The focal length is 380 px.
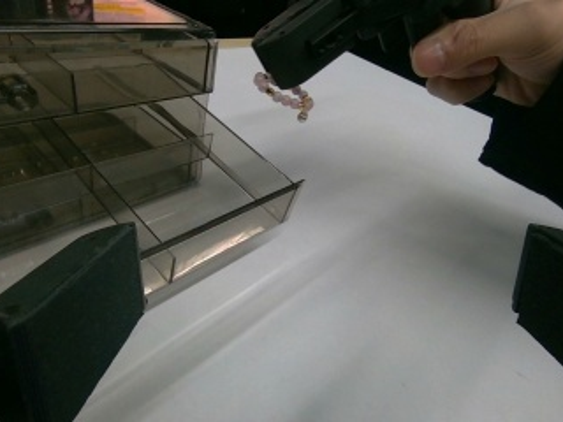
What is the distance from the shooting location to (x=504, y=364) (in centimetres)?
20.7

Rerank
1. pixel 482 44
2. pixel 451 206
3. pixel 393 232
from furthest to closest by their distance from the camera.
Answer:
1. pixel 451 206
2. pixel 393 232
3. pixel 482 44

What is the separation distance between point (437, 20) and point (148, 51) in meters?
0.142

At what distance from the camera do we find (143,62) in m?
0.195

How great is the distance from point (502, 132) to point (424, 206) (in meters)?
0.091

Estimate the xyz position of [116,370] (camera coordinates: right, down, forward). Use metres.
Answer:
(-0.070, 0.067, 0.163)

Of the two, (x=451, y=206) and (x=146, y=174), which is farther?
(x=451, y=206)

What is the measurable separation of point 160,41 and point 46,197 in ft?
0.320

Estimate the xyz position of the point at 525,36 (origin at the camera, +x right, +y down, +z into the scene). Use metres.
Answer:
(0.118, -0.085, 0.179)

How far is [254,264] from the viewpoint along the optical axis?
0.228 metres

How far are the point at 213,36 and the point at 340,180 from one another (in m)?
0.159

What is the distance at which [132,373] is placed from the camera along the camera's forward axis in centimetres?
16.3

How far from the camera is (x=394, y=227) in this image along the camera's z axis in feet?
0.943

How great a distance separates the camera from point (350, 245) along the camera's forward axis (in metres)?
0.260

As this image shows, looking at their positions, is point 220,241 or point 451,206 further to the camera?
point 451,206

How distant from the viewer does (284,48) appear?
16.2cm

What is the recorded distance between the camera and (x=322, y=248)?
0.824 feet
